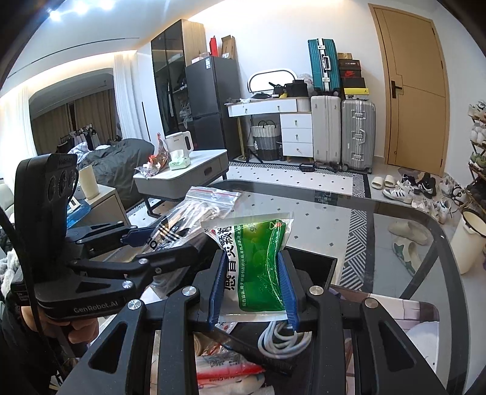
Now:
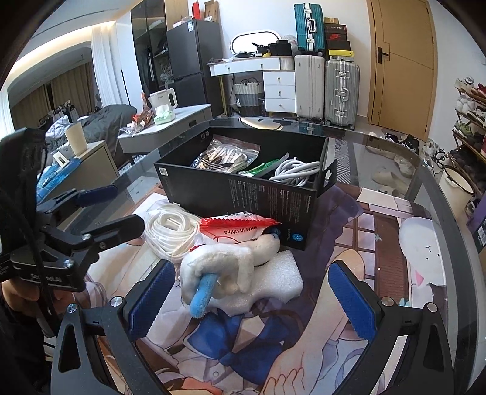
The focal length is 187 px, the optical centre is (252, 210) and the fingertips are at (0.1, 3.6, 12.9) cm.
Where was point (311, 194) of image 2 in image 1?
[292, 363]
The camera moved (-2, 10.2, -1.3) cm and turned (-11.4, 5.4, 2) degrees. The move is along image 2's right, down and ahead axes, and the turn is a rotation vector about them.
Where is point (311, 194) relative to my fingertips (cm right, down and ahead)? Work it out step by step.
Match in image 1: (292, 363)
Lens distortion: too large to triangulate
Depth ~ 13.3 cm
Right of the camera ~ 4.4 cm
Down from the camera ~ -1.2 cm
Offset = (right, down, depth) - fingertips = (4.4, -1.2, 13.3) - (0.1, 3.6, 12.9) = (4.3, -4.8, 0.4) cm
Between the fingers? no
